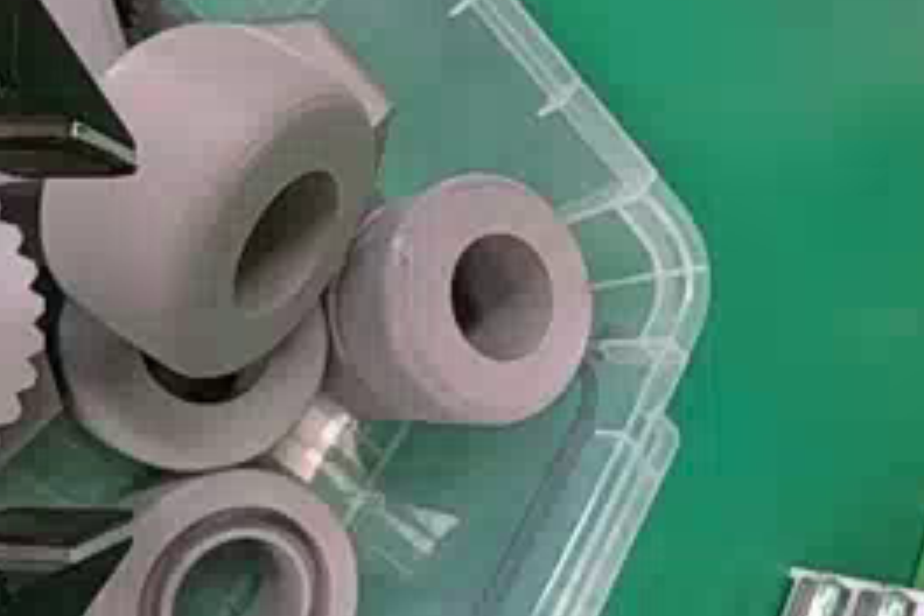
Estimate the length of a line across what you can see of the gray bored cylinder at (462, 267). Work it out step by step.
Real span ≈ 9.3 cm
Endpoints: (457, 422), (466, 178)
Span in pixels = √((466 - 457)² + (422 - 178)²) = 244 px
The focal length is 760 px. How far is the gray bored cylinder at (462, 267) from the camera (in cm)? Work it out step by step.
Distance from the camera = focal length × real span / span in pixels = 760 × 9.3 / 244 = 29.0 cm
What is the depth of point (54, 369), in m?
0.26
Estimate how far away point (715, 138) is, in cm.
54.0
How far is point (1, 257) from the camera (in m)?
0.20
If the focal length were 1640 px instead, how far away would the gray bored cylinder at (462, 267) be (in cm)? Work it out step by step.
Distance from the camera = focal length × real span / span in pixels = 1640 × 9.3 / 244 = 62.5 cm
